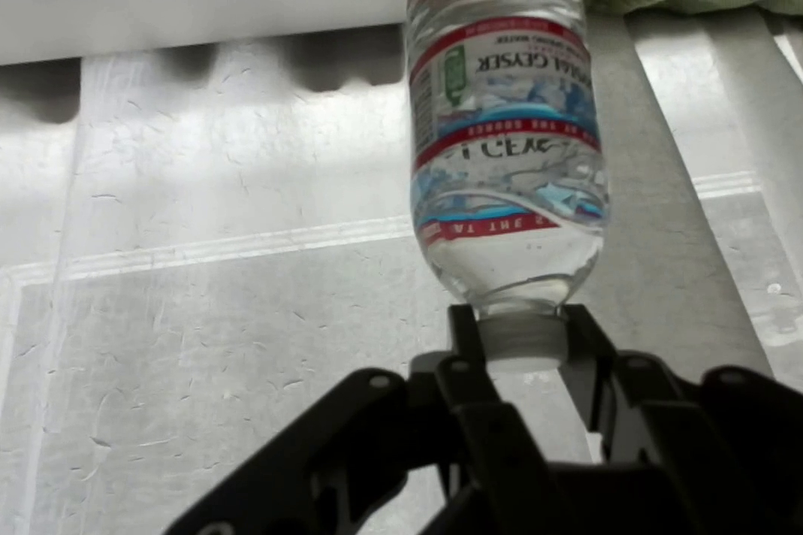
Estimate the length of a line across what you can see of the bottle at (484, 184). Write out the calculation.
Actual size ≈ 5.7 cm
Opposite edges: (412, 186), (606, 181)
Size in pixels = √((606 - 412)² + (186 - 181)²) = 194 px
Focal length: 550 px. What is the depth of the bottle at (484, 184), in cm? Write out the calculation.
Distance = focal length · actual size / size in pixels = 550 · 5.7 / 194 = 16.2 cm
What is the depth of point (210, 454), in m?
0.243
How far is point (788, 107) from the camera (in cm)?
31.0
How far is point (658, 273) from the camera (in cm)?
26.6
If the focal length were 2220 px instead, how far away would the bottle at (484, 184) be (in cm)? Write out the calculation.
Distance = focal length · actual size / size in pixels = 2220 · 5.7 / 194 = 65.2 cm
